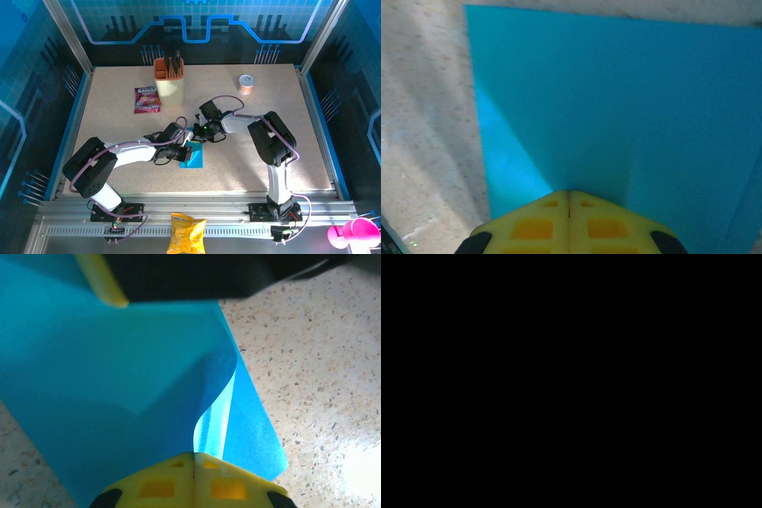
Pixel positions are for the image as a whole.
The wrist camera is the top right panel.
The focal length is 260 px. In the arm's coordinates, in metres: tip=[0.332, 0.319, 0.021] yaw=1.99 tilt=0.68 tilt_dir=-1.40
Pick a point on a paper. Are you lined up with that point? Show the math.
Paper: at (631, 99)
Going straight down, the gripper lands at: (576, 198)
Error right in the picture ~ 0.020 m
Error up in the picture ~ 0.043 m
Picture right, in the arm's axes = (cos(yaw), sin(yaw)) = (cos(1.99), sin(1.99)) = (-0.407, 0.913)
Picture up, in the arm's axes = (-sin(yaw), cos(yaw)) = (-0.913, -0.407)
Move = error right * picture right + error up * picture up = 0.020 * (-0.407, 0.913) + 0.043 * (-0.913, -0.407) = (-0.047, 0.001) m
Target = tip + move = (0.332, 0.319) + (-0.047, 0.001) = (0.285, 0.320) m
Distance to move = sqrt((-0.047)**2 + 0.001**2) = 0.047 m
Lined up (within 0.02 m)? 0.047 >= 0.02, so no
